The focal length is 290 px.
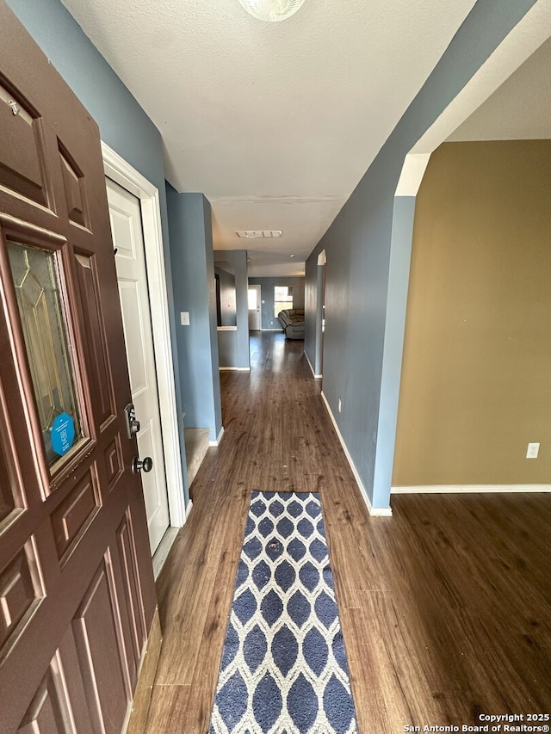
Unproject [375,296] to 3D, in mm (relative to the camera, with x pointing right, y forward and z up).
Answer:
(683, 1976, 480)

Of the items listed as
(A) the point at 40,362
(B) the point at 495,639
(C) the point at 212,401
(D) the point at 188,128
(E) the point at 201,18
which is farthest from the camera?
(C) the point at 212,401

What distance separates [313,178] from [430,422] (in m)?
2.06

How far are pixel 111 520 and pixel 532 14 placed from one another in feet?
6.04

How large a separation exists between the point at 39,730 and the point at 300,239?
484cm

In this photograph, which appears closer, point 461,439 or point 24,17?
point 24,17

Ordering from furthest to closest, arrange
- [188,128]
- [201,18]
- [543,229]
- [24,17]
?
[543,229] > [188,128] > [201,18] > [24,17]

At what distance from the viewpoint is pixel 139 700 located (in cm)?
107

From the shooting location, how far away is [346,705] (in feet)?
3.51

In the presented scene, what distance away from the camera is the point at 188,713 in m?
1.05

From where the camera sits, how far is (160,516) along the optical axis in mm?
1835

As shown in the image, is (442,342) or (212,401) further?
(212,401)

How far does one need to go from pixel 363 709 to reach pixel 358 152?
2.75 metres

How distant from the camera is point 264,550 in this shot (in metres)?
1.74

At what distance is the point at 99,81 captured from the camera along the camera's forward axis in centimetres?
110

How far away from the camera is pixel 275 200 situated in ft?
8.81

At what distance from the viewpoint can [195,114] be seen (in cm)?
147

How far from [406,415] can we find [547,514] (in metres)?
1.15

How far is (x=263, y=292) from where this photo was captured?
39.2ft

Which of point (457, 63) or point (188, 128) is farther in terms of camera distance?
point (188, 128)

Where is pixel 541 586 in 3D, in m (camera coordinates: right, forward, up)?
(1.39, 1.52, -1.15)

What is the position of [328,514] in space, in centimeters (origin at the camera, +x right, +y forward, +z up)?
(37, 204, -104)

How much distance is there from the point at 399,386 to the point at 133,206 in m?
1.93
